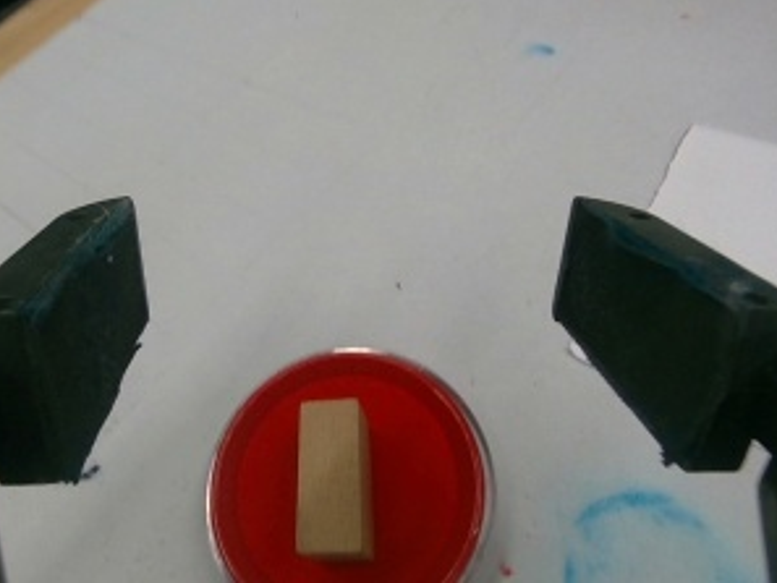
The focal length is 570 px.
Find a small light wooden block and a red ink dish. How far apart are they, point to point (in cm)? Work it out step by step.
Small light wooden block: pixel (336, 458), depth: about 13.5 cm
Red ink dish: pixel (430, 466), depth: about 15.3 cm
Offset across the image: about 2.7 cm
Depth offset = 15.3 - 13.5 = 1.8 cm
Straight-line distance = sqrt(offset across the image^2 + depth offset^2) = sqrt(2.7^2 + 1.8^2) = 3.2 cm
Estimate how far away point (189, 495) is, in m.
0.176
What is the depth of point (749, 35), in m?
0.228
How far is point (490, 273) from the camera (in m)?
0.195
